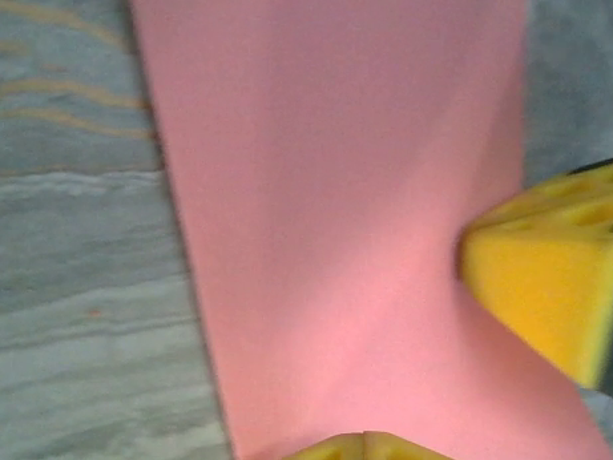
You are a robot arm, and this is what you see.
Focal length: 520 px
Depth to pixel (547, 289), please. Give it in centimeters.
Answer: The distance from the camera to pixel (547, 289) is 11 cm.
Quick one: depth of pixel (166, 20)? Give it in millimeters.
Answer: Pixel (166, 20) appears at a camera distance of 74 mm.
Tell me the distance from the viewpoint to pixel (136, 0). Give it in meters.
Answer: The z-distance from the camera to pixel (136, 0) is 0.07 m.
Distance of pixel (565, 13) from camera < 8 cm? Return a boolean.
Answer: False
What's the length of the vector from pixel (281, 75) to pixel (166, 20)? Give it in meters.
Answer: The straight-line distance between pixel (281, 75) and pixel (166, 20) is 0.02 m.
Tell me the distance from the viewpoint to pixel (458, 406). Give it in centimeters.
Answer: Pixel (458, 406) lies at roughly 14 cm from the camera.
